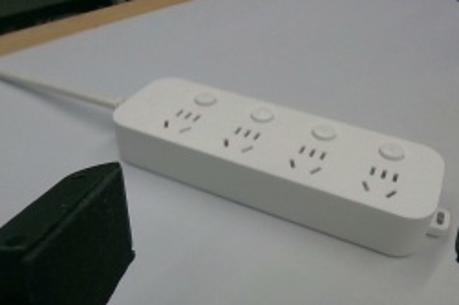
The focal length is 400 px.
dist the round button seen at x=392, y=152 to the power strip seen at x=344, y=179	0.040 m
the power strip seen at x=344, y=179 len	0.218 m
